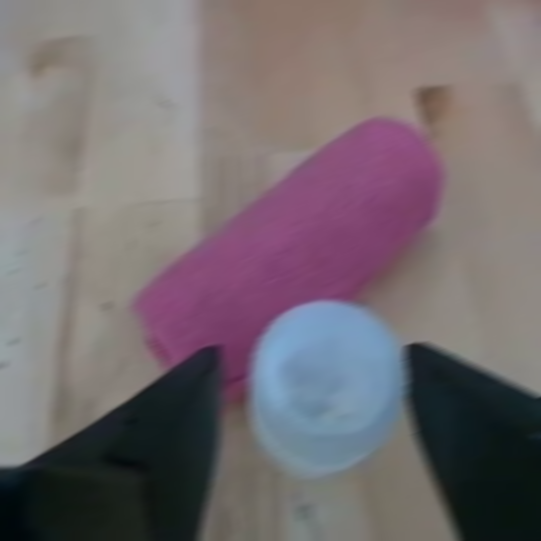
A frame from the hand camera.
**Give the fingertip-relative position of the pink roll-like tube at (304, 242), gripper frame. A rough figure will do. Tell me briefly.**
To get to the pink roll-like tube at (304, 242): 0.00m to the left, 0.02m up and 0.04m forward.

